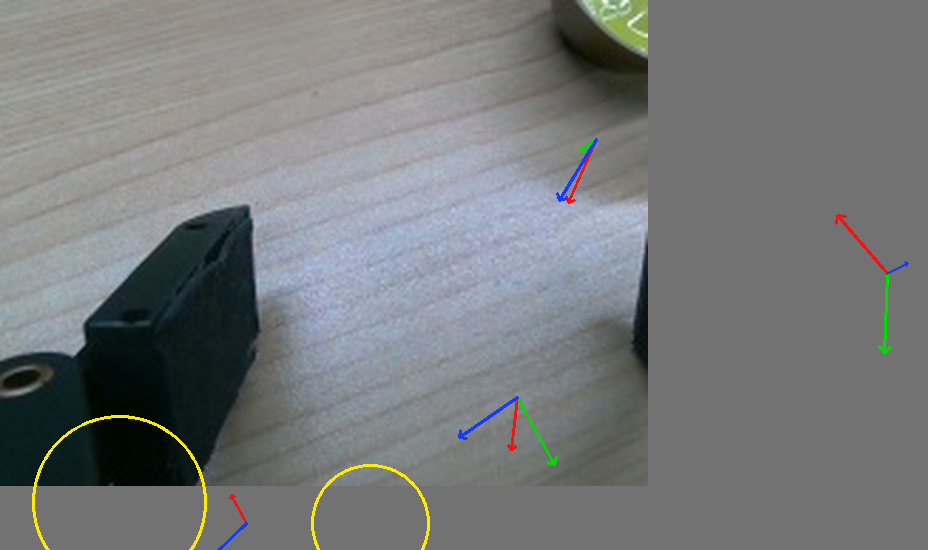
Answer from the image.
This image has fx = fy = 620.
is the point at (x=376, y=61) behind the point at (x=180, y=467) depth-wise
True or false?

True.

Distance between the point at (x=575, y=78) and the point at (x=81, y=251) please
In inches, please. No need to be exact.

4

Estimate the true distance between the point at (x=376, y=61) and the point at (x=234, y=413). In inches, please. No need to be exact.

3

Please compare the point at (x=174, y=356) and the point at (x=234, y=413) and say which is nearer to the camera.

point at (x=174, y=356)

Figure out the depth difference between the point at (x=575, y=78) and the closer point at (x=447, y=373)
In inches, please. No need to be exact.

1

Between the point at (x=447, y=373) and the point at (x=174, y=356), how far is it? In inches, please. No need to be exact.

2

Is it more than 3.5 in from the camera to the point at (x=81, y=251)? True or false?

True.

